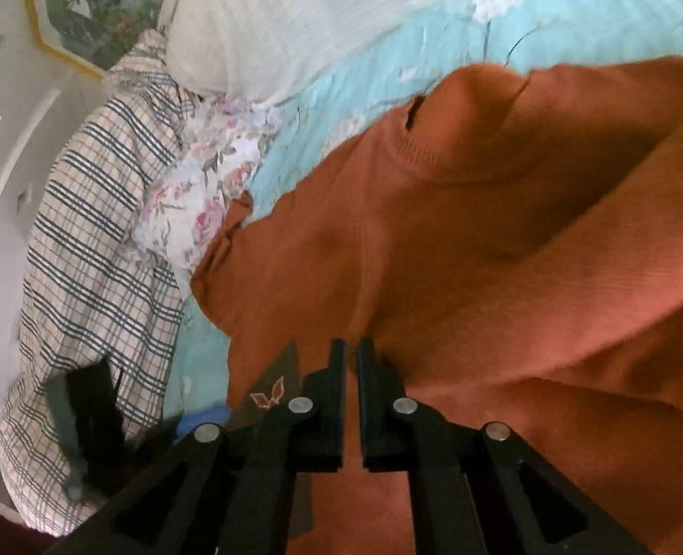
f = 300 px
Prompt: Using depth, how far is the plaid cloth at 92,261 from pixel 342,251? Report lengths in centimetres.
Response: approx 62.4 centimetres

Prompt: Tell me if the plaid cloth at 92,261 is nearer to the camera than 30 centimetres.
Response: no

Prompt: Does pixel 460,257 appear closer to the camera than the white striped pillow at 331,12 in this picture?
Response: yes

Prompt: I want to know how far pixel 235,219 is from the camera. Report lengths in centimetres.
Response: It's about 46.5 centimetres away.

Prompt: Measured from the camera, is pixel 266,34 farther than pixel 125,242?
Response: no

